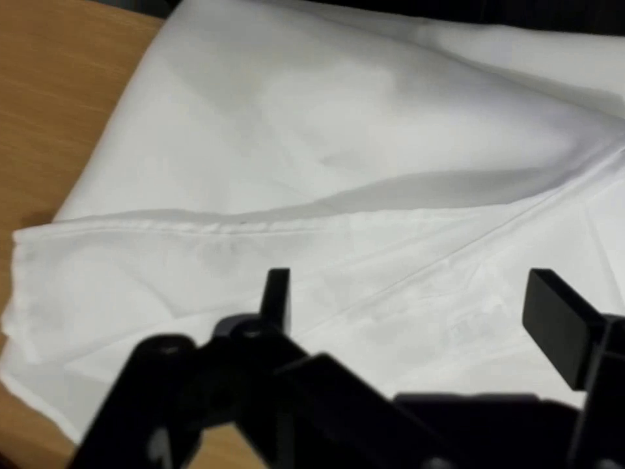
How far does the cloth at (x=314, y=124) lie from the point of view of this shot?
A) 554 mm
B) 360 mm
B) 360 mm
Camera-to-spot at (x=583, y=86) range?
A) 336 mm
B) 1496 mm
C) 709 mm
A) 336 mm
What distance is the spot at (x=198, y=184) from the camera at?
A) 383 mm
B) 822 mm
A) 383 mm
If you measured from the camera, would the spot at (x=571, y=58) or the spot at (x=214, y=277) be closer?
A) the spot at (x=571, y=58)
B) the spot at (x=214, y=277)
A) the spot at (x=571, y=58)
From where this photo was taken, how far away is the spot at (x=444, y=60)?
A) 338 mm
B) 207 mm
A) 338 mm
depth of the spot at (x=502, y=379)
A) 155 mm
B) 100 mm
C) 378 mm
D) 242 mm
C) 378 mm
